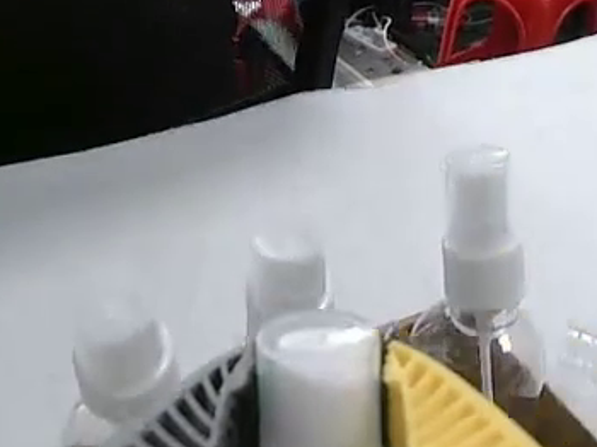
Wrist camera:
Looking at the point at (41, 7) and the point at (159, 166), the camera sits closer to the point at (159, 166).
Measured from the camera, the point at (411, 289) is 0.383 meters away.
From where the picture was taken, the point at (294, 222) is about 0.430 meters away.
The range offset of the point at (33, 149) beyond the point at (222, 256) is 0.235 meters.
